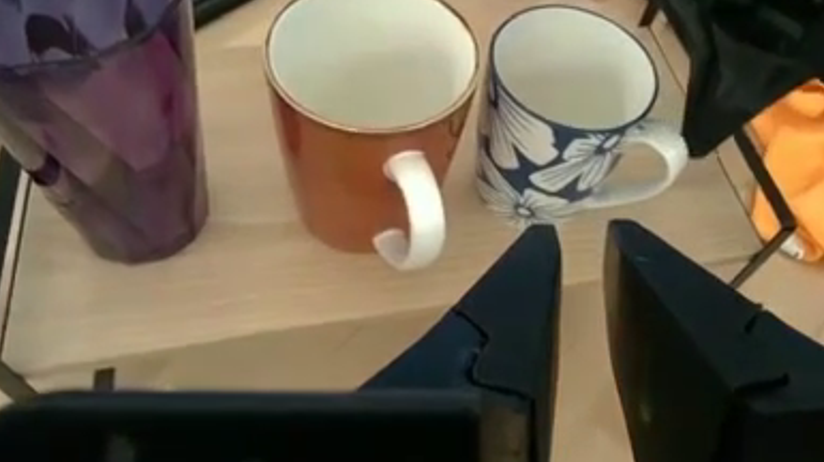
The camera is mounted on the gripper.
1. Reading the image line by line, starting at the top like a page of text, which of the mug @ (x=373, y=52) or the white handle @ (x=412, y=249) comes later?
the white handle
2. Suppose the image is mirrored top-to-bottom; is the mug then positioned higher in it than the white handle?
no
